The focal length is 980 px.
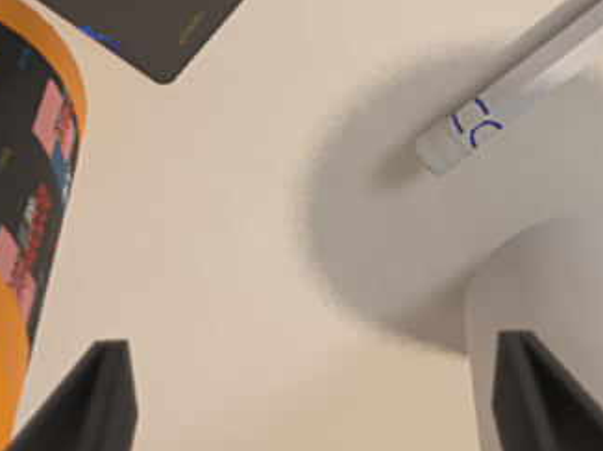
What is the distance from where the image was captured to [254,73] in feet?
0.746

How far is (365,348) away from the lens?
27.8cm

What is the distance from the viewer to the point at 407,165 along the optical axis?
9.64 inches

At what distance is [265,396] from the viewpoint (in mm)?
285

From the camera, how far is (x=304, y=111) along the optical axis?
0.234 metres

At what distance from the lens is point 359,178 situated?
0.246m

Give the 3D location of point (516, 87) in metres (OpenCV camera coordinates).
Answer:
(0.050, -0.032, 0.224)

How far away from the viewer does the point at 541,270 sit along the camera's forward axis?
0.786 feet

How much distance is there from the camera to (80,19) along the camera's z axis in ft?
0.709

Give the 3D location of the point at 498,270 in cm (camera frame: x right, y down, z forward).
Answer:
(5.1, 1.2, 25.3)

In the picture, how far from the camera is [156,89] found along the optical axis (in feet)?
0.748

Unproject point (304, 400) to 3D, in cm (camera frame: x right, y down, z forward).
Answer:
(0.1, 5.0, 28.7)
